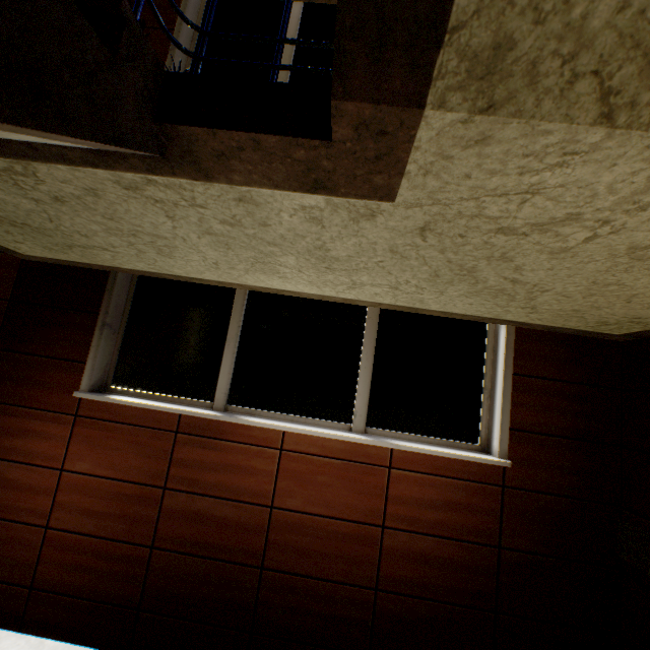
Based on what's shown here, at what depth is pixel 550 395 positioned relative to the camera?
2.99m

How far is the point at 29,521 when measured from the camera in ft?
9.77

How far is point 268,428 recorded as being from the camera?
9.96 ft

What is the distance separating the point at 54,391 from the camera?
125 inches

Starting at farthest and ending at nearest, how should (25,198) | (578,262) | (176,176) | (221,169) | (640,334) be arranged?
1. (640,334)
2. (25,198)
3. (578,262)
4. (176,176)
5. (221,169)

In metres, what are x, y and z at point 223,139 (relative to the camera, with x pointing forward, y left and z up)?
(1.10, 0.34, 0.63)

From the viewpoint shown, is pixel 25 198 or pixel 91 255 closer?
pixel 25 198

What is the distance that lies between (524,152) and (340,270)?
139 centimetres

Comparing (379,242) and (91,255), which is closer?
(379,242)

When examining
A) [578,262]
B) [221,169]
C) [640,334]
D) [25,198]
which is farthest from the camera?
[640,334]

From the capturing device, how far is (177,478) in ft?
9.81

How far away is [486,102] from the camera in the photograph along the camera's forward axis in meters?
0.84

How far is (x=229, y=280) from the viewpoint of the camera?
9.86ft

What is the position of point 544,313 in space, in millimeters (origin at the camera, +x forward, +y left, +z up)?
(2533, -1714, 91)

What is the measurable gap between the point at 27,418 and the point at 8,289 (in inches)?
53.1

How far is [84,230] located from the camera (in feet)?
7.28

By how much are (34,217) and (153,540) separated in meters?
2.78

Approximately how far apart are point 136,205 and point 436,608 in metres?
3.74

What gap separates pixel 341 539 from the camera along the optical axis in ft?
9.37

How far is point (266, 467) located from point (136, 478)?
3.98 ft

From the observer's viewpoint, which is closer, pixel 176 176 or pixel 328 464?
pixel 176 176

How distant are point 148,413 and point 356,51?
327 cm

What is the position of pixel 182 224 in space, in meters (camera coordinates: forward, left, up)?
(1.88, 0.83, 0.58)
